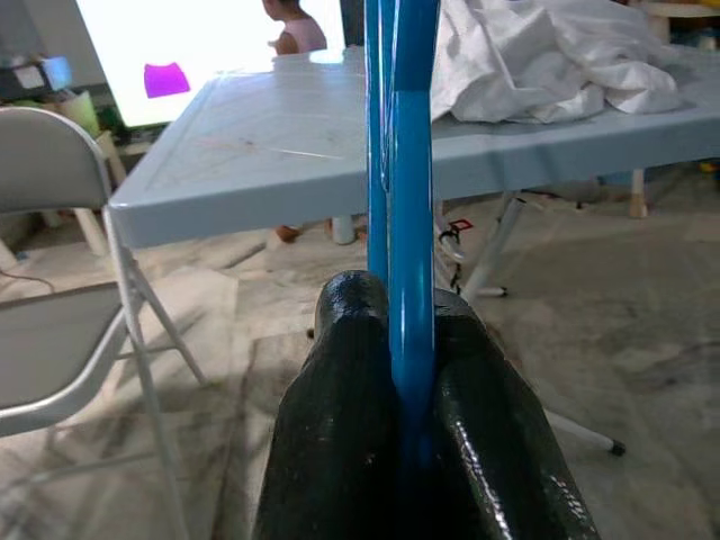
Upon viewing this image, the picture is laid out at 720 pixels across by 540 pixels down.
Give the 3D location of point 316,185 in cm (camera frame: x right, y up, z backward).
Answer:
(-4.3, 7.4, -40.7)

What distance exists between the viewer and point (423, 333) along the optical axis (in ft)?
0.21

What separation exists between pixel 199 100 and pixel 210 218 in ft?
1.43

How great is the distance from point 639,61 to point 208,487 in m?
1.02

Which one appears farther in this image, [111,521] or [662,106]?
[111,521]

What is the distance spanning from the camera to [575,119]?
0.44m

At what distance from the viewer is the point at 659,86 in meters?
0.44

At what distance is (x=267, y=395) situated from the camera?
1.14 meters

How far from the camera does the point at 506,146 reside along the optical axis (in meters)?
0.40

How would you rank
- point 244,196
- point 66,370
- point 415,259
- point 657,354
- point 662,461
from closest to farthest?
1. point 415,259
2. point 244,196
3. point 66,370
4. point 662,461
5. point 657,354

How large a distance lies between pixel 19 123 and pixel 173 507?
75.3cm

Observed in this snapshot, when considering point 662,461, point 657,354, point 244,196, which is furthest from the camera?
point 657,354

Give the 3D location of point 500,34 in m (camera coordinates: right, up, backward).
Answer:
(0.129, 0.224, -0.438)

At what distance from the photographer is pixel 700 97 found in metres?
0.46

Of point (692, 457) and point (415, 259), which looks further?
point (692, 457)

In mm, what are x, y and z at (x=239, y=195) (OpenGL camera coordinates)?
(-112, 65, -408)

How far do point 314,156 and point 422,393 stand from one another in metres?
0.41

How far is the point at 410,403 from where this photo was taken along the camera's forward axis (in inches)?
2.46

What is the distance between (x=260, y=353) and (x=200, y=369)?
162mm

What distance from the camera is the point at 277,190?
0.41 meters

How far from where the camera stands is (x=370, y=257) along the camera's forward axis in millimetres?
115

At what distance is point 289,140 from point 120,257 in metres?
0.51

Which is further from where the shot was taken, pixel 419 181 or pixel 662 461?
pixel 662 461
